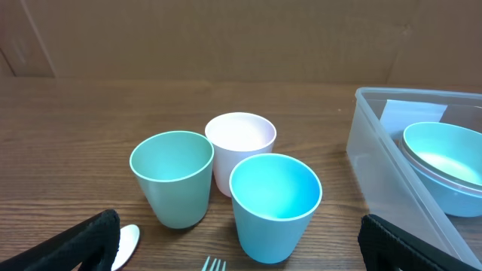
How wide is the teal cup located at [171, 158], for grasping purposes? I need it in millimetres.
68
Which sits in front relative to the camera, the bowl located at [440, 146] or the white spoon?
white spoon
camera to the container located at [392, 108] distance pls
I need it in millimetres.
332
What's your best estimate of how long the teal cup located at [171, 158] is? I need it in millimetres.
99
